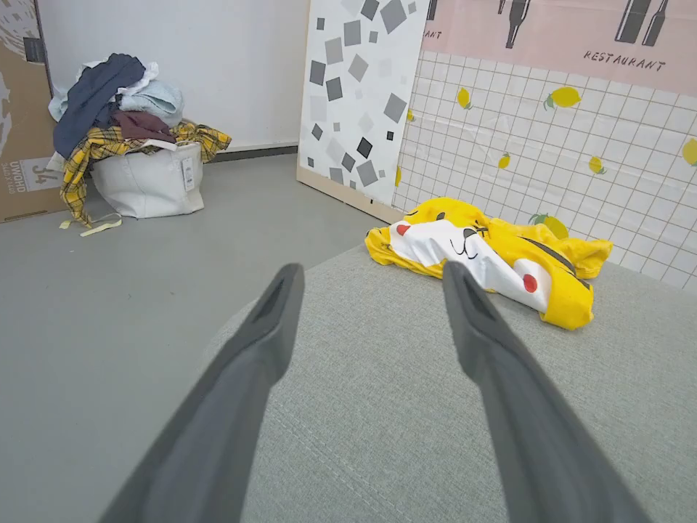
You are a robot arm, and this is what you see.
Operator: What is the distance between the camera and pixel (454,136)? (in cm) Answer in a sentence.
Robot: Its depth is about 109.9 cm.
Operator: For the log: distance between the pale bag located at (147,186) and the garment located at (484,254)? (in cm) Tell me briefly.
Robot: Looks like 114.1 cm.
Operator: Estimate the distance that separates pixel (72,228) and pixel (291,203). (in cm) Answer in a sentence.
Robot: My estimate is 74.6 cm.
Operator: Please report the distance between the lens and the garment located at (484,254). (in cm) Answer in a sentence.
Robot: That's 36.4 cm.
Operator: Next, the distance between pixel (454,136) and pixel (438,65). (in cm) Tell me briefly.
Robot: Close to 22.0 cm.
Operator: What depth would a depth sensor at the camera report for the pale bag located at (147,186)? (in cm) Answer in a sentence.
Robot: The camera is 115.1 cm from the pale bag located at (147,186).
